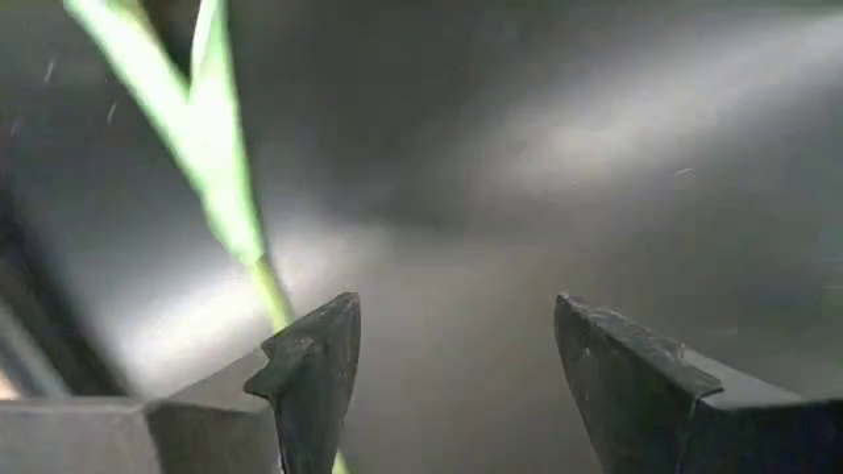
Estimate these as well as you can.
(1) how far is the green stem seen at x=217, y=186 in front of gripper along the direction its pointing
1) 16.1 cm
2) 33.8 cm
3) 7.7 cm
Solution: 3
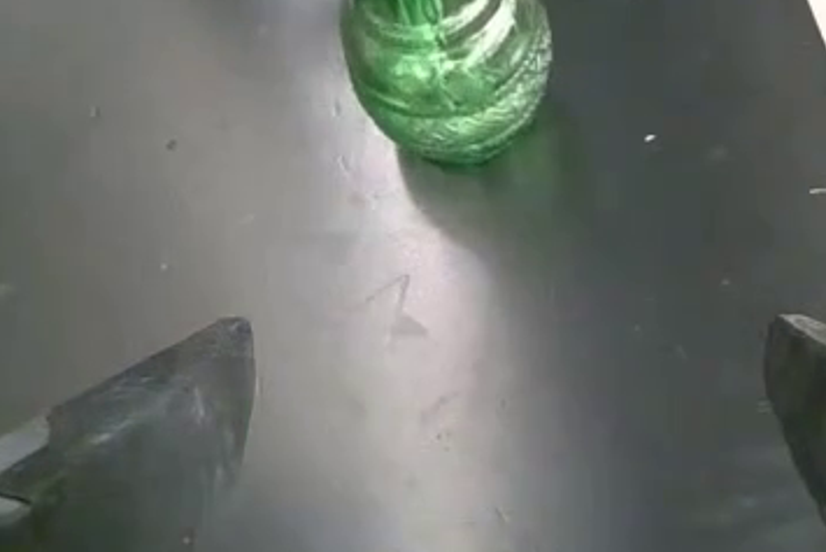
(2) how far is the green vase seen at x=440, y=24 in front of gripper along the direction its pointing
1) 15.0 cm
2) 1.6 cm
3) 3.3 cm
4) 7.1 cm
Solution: 1
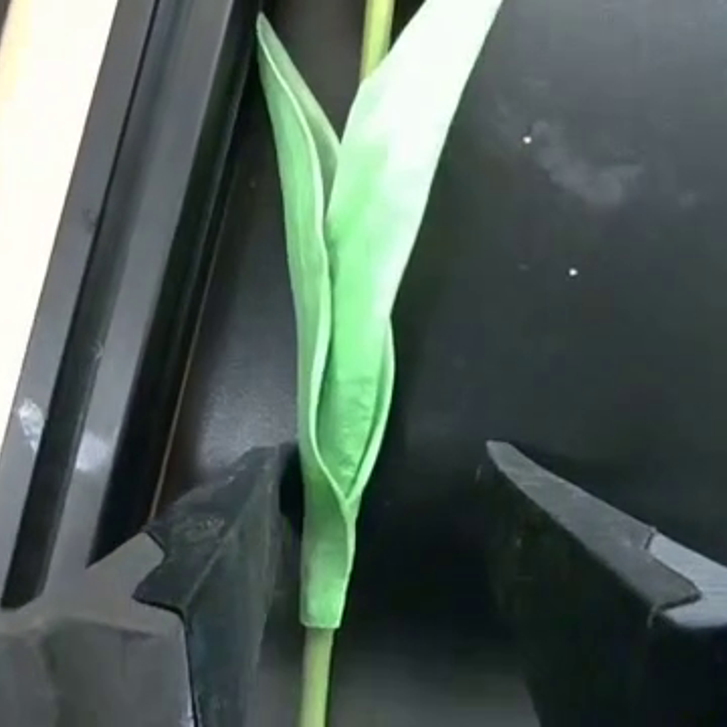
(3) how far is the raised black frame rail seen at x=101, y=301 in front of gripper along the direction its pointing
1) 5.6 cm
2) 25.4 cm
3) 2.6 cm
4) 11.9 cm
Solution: 3
